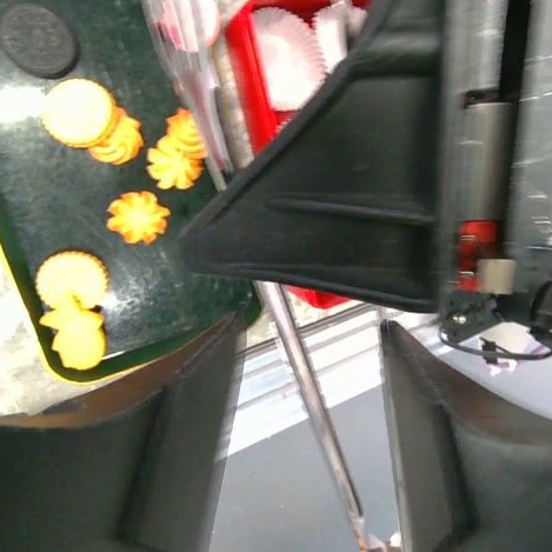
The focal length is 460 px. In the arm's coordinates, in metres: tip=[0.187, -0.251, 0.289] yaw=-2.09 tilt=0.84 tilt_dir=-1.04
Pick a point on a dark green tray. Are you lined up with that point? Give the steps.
Dark green tray: pixel (47, 195)
Going straight down, the gripper lands at: (167, 240)
Offset right in the picture ≈ -0.084 m
Offset up in the picture ≈ 0.038 m
Picture right, in the arm's axes = (cos(yaw), sin(yaw)) = (cos(-2.09), sin(-2.09)) = (-0.496, -0.868)
Picture up, in the arm's axes = (-sin(yaw), cos(yaw)) = (0.868, -0.496)
Move = offset right * picture right + offset up * picture up = -0.084 * (-0.496, -0.868) + 0.038 * (0.868, -0.496) = (0.075, 0.054) m
New position = tip + move = (0.187, -0.251) + (0.075, 0.054) = (0.262, -0.197) m
Distance to move = sqrt(0.075^2 + 0.054^2) = 0.092 m
Lined up (within 0.02 m)? 0.092 >= 0.02, so no
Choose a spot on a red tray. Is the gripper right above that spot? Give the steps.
Red tray: pixel (263, 119)
Going straight down, the gripper lands at: (167, 240)
Offset right in the picture ≈ 0.068 m
Offset up in the picture ≈ 0.097 m
Picture right, in the arm's axes = (cos(yaw), sin(yaw)) = (cos(-2.09), sin(-2.09)) = (-0.496, -0.868)
Picture up, in the arm's axes = (-sin(yaw), cos(yaw)) = (0.868, -0.496)
Move = offset right * picture right + offset up * picture up = 0.068 * (-0.496, -0.868) + 0.097 * (0.868, -0.496) = (0.050, -0.107) m
New position = tip + move = (0.187, -0.251) + (0.050, -0.107) = (0.237, -0.358) m
Distance to move = sqrt(0.050^2 + (-0.107)^2) = 0.118 m
Lined up (within 0.02 m)? 0.118 >= 0.02, so no
